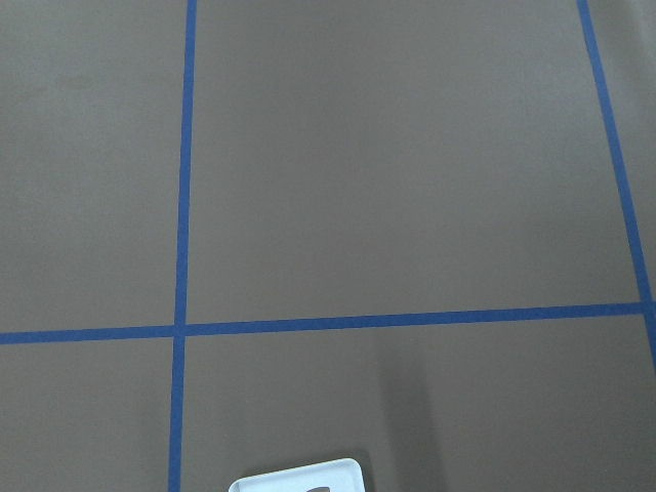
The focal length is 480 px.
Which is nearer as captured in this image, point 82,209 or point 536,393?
point 536,393

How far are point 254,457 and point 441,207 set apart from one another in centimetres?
26.5

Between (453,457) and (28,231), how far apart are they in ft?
1.39

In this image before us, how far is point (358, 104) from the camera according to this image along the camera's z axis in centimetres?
46.0

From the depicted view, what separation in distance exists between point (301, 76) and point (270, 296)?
220 millimetres

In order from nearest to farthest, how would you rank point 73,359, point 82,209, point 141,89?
1. point 73,359
2. point 82,209
3. point 141,89

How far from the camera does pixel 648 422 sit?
0.38 meters

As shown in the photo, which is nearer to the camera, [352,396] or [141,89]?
[352,396]

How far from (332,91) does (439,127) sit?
0.356ft

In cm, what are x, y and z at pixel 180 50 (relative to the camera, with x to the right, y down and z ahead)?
(-15.0, -20.1, 48.3)

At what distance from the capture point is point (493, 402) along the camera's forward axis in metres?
0.39

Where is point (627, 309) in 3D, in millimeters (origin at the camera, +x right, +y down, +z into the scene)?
(252, 51, 401)

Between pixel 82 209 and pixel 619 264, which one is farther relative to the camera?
pixel 82 209

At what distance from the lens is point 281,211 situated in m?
0.43

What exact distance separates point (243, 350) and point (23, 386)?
0.19 meters

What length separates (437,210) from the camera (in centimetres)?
43.0

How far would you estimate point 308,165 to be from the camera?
1.462 feet

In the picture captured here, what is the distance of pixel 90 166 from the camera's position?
1.490 ft

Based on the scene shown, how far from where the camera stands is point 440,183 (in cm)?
43.6

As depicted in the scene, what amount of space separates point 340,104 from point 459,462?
33.3 cm

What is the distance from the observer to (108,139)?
0.46 m

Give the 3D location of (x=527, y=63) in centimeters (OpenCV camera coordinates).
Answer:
(19.4, -18.1, 46.4)

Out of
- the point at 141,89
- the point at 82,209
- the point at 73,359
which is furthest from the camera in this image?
the point at 141,89
